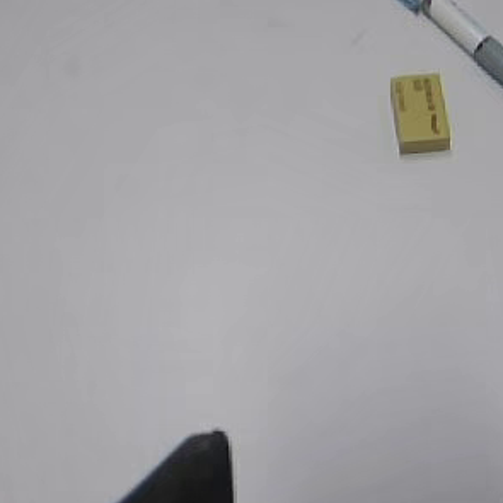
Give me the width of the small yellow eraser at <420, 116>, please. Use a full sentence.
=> The real width of the small yellow eraser at <420, 116> is roughly 0.9 inches.
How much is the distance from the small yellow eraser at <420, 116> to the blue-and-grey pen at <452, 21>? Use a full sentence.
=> The distance separating the small yellow eraser at <420, 116> and the blue-and-grey pen at <452, 21> is roughly 2.1 inches.
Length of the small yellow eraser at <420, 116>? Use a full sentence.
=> The actual length of the small yellow eraser at <420, 116> is close to 1.3 inches.
